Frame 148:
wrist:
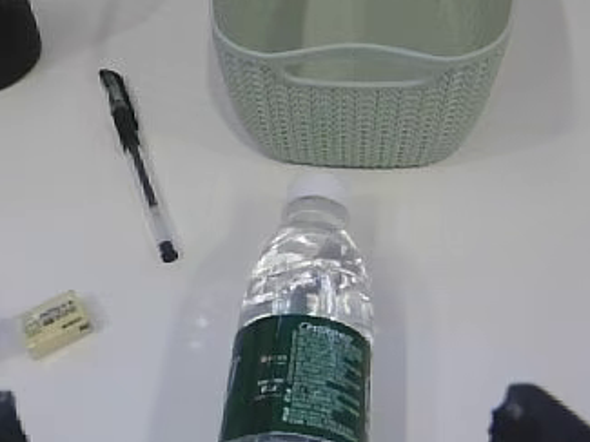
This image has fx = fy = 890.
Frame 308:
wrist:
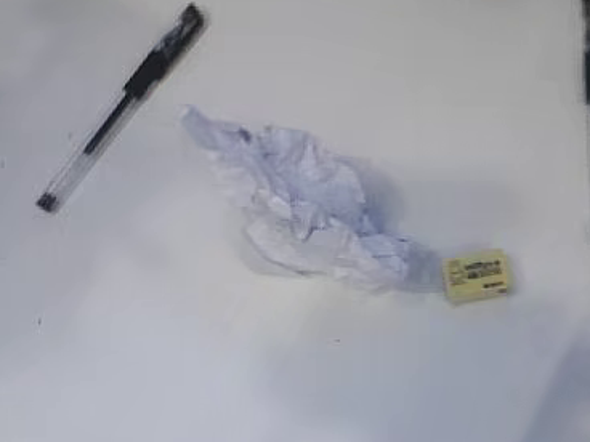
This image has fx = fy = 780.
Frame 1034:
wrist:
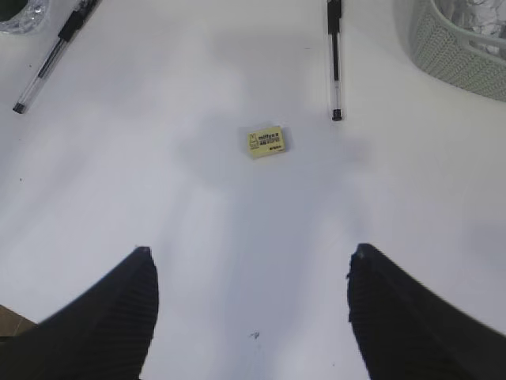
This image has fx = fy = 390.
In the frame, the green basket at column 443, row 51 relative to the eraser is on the right.
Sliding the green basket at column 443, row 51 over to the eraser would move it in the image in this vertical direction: down.
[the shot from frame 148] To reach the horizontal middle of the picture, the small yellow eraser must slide right.
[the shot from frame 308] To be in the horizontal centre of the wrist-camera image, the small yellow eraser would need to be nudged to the left.
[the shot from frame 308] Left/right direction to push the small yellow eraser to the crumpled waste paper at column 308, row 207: left.
